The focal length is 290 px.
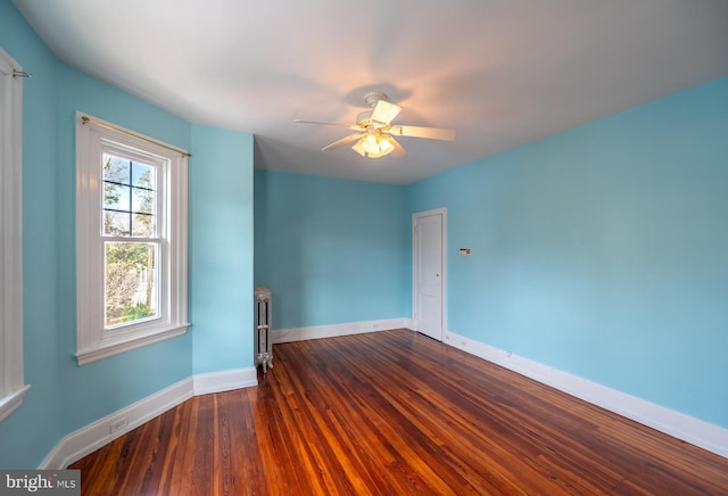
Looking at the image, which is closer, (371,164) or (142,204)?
(142,204)

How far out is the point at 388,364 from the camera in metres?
3.56

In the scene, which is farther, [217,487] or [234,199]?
[234,199]

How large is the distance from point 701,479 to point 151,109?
15.4 feet

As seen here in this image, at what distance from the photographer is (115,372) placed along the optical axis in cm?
215

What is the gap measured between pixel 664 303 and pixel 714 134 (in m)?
1.26

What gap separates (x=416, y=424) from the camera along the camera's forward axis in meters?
2.31

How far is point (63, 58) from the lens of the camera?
1.84 metres

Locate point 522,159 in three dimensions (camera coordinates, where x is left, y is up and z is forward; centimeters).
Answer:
(-184, 102, 332)

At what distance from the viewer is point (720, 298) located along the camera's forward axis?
200cm

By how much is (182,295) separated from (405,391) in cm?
233

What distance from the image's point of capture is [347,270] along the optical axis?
4883 mm

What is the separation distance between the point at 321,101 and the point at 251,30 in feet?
2.58

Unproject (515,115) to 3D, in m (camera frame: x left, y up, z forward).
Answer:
(-1.36, 1.18, 2.56)

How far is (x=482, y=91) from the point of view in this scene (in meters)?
2.16

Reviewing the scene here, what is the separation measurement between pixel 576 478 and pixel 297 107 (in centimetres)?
328

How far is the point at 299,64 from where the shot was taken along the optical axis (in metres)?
1.85

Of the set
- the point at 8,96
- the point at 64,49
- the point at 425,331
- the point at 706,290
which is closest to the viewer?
the point at 8,96

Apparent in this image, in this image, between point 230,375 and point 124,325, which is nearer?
point 124,325

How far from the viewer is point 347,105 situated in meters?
2.36

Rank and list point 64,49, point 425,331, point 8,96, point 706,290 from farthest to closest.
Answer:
1. point 425,331
2. point 706,290
3. point 64,49
4. point 8,96

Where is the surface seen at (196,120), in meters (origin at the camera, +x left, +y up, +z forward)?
(1.57, 1.20, 2.68)

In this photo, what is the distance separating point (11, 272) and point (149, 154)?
4.39 feet
